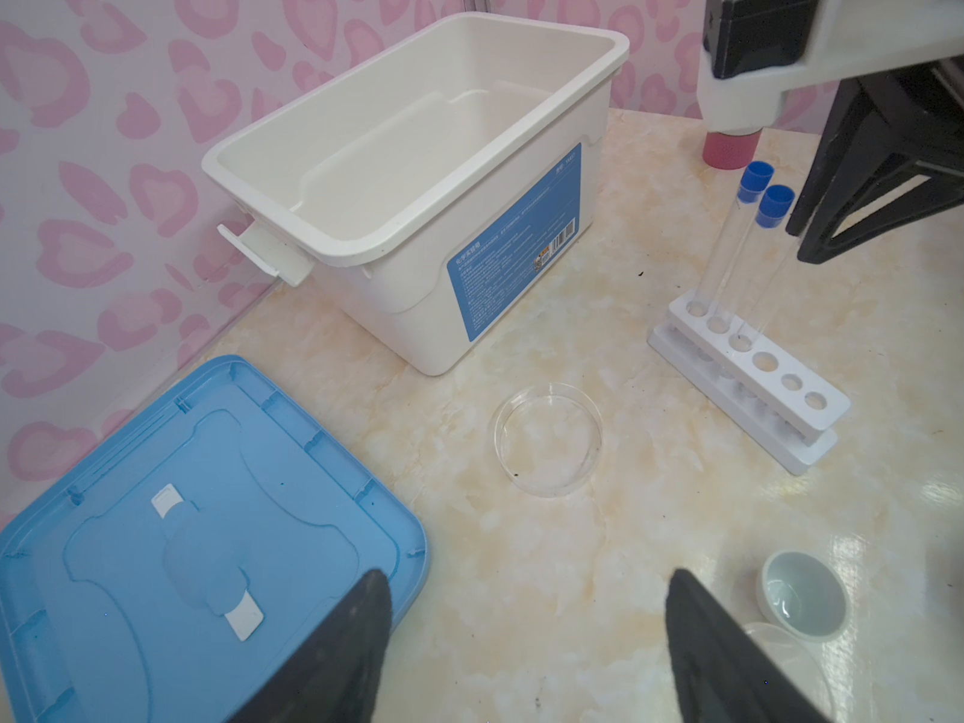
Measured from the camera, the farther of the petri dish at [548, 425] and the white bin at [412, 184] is the white bin.
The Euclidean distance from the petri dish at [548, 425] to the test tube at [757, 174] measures 226 mm.
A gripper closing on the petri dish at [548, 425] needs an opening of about 92 mm.
